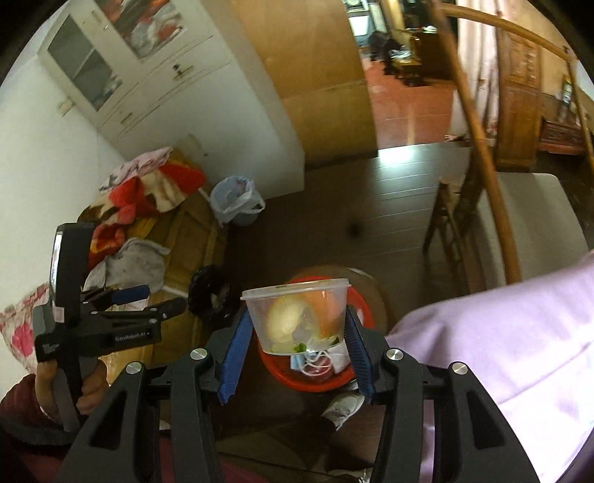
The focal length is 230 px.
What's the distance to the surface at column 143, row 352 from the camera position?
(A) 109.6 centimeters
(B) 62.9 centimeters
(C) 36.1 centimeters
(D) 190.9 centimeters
(B) 62.9 centimeters
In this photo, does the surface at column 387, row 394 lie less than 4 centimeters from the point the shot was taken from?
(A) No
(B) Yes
(A) No
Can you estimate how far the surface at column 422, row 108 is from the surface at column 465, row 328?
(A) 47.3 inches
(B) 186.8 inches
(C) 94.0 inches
(C) 94.0 inches
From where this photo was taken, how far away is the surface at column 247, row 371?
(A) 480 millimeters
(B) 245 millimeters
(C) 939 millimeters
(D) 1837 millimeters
(C) 939 millimeters
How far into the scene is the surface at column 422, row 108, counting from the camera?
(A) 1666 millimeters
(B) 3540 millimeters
(A) 1666 millimeters
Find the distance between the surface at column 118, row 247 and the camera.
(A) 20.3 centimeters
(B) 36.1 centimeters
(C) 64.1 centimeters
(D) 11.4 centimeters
(C) 64.1 centimeters
